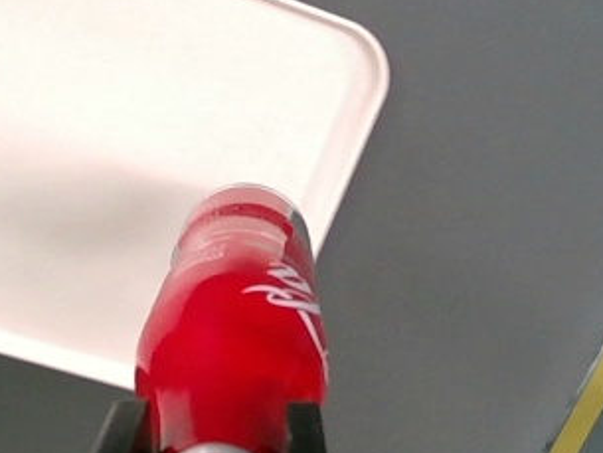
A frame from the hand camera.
front-most of the bottle seen at (x=234, y=327), pixel (x=491, y=137) - The bottle seen at (x=234, y=327).
less depth (pixel (x=586, y=216) vs pixel (x=259, y=32)) - Pixel (x=259, y=32).
the bottle seen at (x=234, y=327) → pixel (x=346, y=90) length - 28.7 cm.
Euclidean pixel (x=178, y=151)–pixel (x=558, y=230) - 23.7 cm.
real distance pixel (x=586, y=216) to pixel (x=82, y=359) - 32.4 cm.
dist pixel (x=259, y=32) to pixel (x=491, y=137) - 15.0 cm.
